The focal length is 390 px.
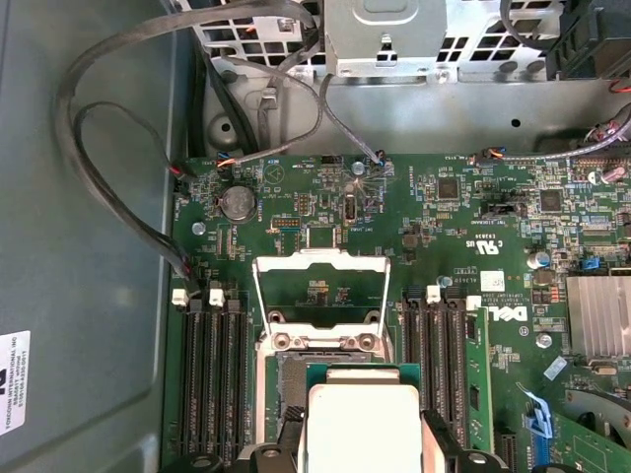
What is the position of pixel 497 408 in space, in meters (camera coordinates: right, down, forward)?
(0.098, 0.091, 0.210)

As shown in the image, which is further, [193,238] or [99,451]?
[193,238]

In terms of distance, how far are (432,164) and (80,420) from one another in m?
0.212

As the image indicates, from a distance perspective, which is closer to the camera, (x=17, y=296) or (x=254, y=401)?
(x=17, y=296)

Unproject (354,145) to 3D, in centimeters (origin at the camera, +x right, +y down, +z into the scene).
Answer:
(2.4, -6.0, 24.8)

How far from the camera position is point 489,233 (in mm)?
222

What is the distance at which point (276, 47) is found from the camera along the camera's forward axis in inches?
9.08

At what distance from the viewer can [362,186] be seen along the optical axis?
0.229m

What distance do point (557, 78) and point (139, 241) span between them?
8.67 inches

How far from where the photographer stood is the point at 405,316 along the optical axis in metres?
0.215

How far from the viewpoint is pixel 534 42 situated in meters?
0.202

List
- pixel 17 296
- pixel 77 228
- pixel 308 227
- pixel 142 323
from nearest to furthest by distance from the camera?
pixel 17 296
pixel 77 228
pixel 142 323
pixel 308 227

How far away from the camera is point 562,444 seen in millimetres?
187

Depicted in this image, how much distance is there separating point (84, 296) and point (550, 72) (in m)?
0.230

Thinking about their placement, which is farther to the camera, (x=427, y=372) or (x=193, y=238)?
(x=193, y=238)

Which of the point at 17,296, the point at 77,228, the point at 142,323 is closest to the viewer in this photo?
the point at 17,296

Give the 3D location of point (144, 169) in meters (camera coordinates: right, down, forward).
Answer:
(-0.089, -0.037, 0.203)

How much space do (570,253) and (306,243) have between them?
5.86 inches

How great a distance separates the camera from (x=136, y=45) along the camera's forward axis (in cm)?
19.3

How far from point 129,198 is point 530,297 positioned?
21.7 centimetres

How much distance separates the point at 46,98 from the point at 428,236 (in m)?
0.186

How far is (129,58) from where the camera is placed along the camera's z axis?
18.7 cm

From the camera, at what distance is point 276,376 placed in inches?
8.51
